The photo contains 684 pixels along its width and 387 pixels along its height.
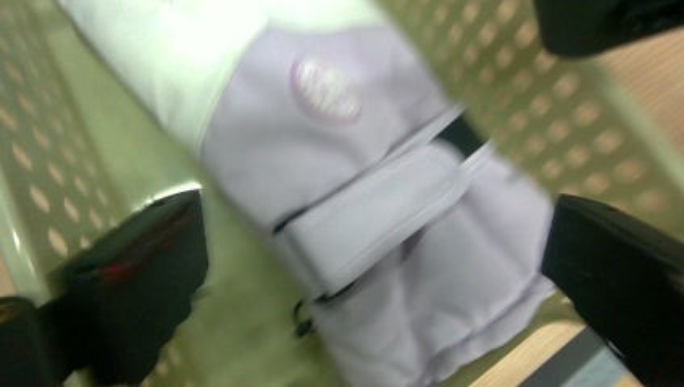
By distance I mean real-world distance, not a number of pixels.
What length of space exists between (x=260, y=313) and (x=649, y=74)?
1.091 ft

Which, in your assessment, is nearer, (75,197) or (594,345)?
(75,197)

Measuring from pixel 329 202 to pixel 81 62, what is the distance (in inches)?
6.47

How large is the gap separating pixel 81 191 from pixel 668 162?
0.764 ft

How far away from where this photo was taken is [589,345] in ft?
0.610

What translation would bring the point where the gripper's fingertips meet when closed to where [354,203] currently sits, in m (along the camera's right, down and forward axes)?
(-0.005, -0.004, 0.008)

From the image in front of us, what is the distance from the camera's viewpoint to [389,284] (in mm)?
129

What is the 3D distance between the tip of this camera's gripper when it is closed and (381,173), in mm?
22

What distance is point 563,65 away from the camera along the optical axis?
15.1cm

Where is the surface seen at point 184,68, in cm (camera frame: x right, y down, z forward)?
(-5.6, -4.5, 12.5)

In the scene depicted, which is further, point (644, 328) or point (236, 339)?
point (236, 339)

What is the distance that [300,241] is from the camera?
11.3 cm

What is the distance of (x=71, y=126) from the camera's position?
16.1 cm

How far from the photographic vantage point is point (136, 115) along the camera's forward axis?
185 millimetres

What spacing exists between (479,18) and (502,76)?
0.031 metres

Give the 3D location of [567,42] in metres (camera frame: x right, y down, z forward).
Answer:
(0.065, -0.043, 0.100)

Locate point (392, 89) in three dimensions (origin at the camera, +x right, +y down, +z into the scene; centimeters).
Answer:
(2.2, -4.5, 14.9)

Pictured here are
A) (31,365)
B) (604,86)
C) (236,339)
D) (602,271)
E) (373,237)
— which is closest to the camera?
(31,365)

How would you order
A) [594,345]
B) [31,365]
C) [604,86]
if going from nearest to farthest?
[31,365] → [604,86] → [594,345]

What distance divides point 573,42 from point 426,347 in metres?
0.110

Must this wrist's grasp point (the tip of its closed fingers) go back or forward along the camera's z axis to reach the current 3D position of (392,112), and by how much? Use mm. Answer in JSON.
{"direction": "forward", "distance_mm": 33}

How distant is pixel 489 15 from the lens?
171 millimetres

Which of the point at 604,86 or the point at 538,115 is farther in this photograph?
the point at 538,115

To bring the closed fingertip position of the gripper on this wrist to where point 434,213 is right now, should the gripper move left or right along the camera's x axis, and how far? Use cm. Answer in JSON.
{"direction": "right", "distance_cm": 2.5}

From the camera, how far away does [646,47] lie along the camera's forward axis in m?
0.280

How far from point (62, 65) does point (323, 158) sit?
0.157 m

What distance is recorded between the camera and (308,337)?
0.551 feet
